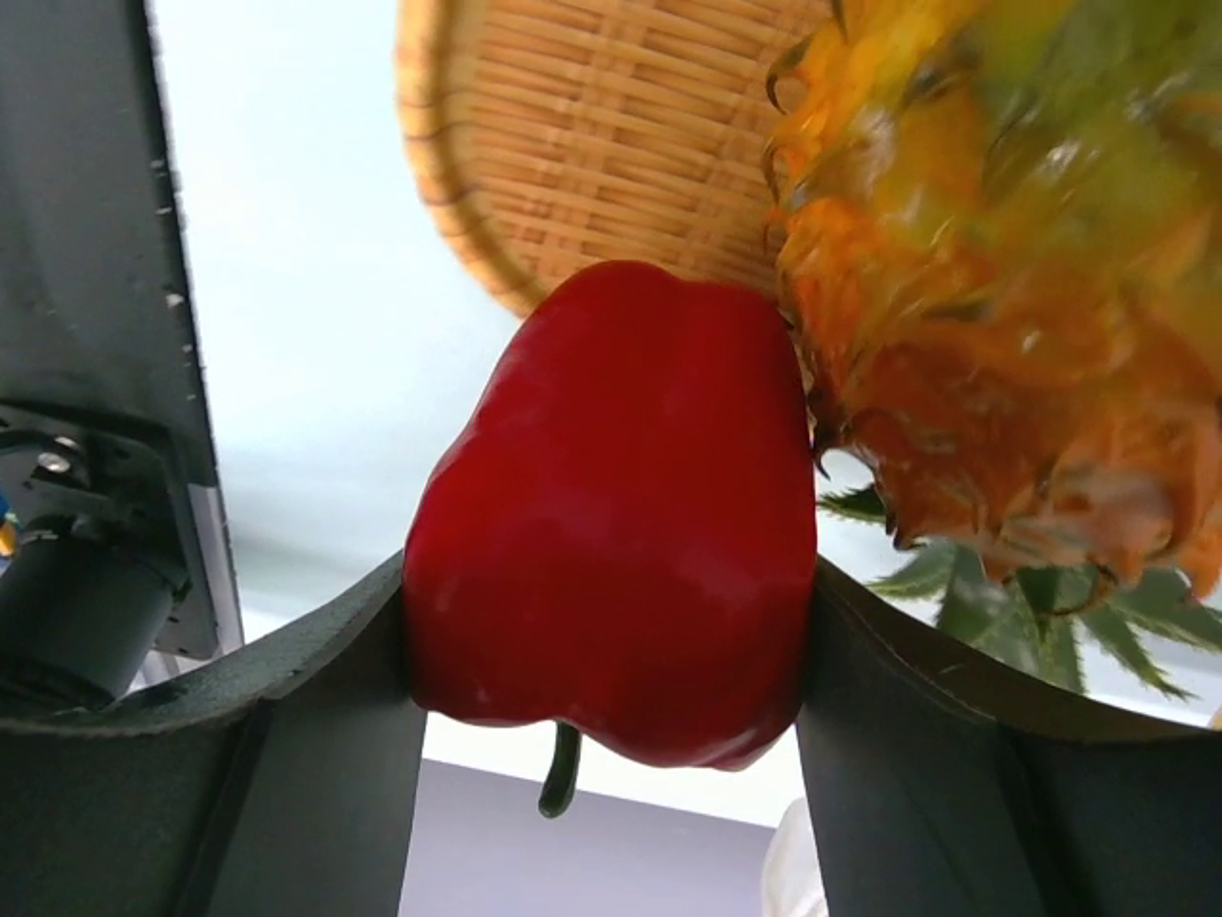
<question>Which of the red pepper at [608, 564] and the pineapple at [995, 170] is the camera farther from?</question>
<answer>the red pepper</answer>
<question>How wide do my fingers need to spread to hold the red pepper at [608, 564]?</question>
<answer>about 6.0 cm</answer>
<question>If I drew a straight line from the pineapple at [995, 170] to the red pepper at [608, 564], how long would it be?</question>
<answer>about 6.8 cm</answer>
